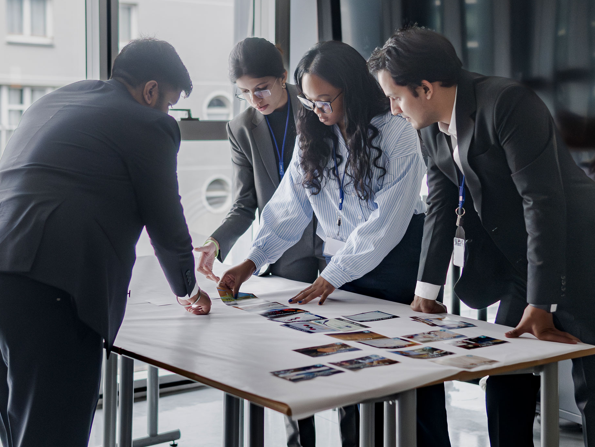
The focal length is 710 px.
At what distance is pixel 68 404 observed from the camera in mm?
1534

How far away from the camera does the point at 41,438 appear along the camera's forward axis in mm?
1501

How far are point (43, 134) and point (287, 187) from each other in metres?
0.94

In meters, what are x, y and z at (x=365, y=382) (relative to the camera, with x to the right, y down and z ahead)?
(0.13, 0.31, 1.37)

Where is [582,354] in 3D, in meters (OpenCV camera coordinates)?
(0.64, 0.30, 1.59)

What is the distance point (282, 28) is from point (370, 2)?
0.51m

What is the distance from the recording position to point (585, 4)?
117 inches

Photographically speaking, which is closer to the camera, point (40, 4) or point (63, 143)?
point (63, 143)

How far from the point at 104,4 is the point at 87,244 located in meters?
2.05

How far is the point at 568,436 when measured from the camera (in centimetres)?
302

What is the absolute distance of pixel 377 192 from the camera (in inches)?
81.3

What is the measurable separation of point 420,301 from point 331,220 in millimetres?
425

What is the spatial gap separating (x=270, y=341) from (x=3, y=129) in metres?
2.10

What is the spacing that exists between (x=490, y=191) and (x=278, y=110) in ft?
3.20

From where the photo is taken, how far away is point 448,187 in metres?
1.95

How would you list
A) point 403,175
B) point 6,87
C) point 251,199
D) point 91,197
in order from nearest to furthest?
point 91,197 < point 403,175 < point 251,199 < point 6,87

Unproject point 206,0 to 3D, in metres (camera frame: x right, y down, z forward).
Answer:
(-0.47, -1.15, 3.69)

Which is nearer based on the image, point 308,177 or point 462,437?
point 308,177

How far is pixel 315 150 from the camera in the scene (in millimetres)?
2179

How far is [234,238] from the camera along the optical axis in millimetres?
2536

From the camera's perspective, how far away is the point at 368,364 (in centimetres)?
149

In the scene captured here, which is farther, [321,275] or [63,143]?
[321,275]

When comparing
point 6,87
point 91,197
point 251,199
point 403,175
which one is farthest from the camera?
point 6,87
